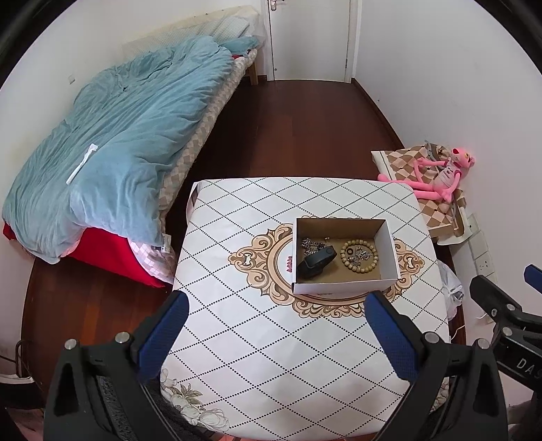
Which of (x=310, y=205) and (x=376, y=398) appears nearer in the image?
(x=376, y=398)

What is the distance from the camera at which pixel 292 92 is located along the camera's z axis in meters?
1.835

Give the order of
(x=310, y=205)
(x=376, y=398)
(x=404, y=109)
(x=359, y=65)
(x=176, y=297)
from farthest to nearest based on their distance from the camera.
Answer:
(x=359, y=65) → (x=404, y=109) → (x=310, y=205) → (x=376, y=398) → (x=176, y=297)

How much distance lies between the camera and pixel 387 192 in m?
0.489

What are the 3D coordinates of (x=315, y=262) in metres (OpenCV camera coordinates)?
(0.075, 0.070, 0.353)

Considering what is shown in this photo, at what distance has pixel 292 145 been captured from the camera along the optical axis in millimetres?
1330

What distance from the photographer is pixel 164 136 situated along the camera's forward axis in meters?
0.529

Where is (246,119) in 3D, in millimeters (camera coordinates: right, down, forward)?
(-196, -799, 1556)

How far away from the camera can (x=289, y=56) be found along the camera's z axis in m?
1.784

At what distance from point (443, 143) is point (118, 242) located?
4.428 feet

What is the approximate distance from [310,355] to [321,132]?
1410 mm

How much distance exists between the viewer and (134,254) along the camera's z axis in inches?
19.93

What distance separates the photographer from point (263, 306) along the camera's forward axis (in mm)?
365

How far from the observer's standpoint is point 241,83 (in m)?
2.065

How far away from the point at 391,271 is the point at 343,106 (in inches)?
69.35

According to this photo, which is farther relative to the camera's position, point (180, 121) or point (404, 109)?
point (404, 109)

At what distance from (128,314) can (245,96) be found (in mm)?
1992

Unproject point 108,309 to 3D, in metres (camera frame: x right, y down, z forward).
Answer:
(-0.821, 0.435, 0.782)

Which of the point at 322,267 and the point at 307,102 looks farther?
the point at 307,102

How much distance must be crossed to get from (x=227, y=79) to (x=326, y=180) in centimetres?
95.5

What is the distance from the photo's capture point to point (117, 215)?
39.4 centimetres

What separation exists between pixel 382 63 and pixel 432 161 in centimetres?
110.5

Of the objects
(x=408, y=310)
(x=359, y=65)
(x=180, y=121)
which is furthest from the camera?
(x=359, y=65)
